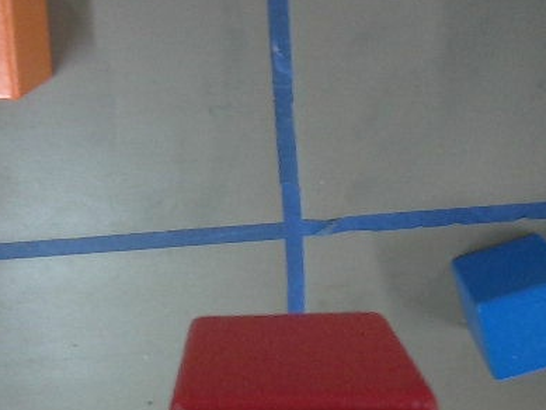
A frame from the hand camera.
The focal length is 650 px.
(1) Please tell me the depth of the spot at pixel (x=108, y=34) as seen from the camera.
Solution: 315 mm, roughly.
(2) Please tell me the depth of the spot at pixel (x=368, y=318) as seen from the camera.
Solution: 160 mm, roughly.
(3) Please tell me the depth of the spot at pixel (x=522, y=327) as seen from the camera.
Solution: 320 mm, roughly.
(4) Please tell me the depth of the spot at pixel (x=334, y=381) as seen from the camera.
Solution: 125 mm, roughly.
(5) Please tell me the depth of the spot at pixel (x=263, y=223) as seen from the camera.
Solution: 352 mm, roughly.
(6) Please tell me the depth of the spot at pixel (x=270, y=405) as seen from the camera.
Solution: 119 mm, roughly.
